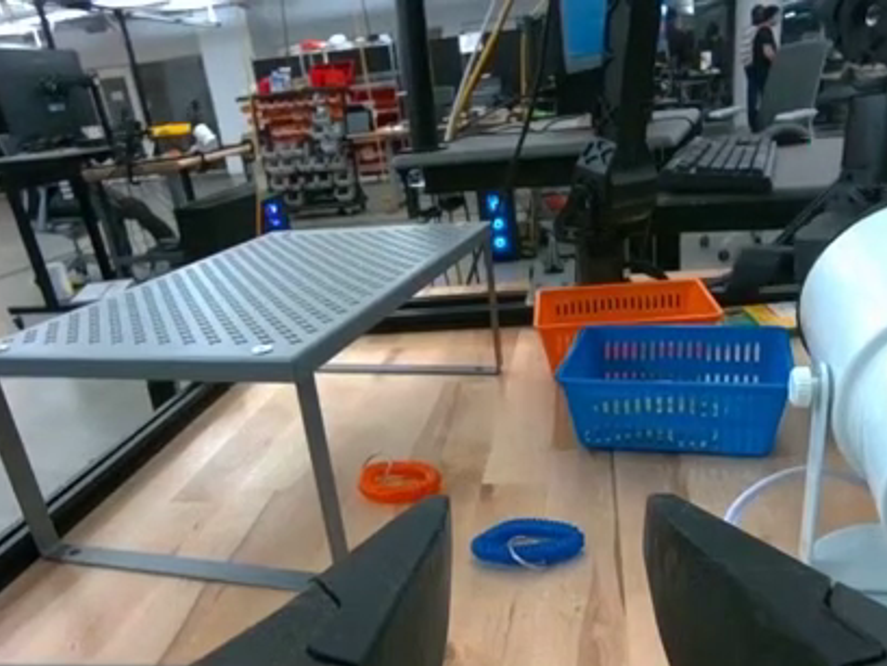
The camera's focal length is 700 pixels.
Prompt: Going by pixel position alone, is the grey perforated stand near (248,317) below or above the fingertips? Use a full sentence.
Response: In the image, the grey perforated stand near (248,317) is above the fingertips.

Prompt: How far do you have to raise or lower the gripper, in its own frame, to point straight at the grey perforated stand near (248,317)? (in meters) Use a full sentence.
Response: The gripper's vertical error to the grey perforated stand near (248,317), expressed in its own frame, is 0.037 meters down.

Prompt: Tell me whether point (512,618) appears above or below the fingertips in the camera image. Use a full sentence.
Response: Point (512,618) appears below the fingertips in the camera image.

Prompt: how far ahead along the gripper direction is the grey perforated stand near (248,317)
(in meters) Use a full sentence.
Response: The axial distance from the jaws to the grey perforated stand near (248,317) is 0.289 meters.

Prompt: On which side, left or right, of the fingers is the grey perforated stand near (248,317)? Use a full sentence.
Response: The side of the gripper that the grey perforated stand near (248,317) is on is the left.

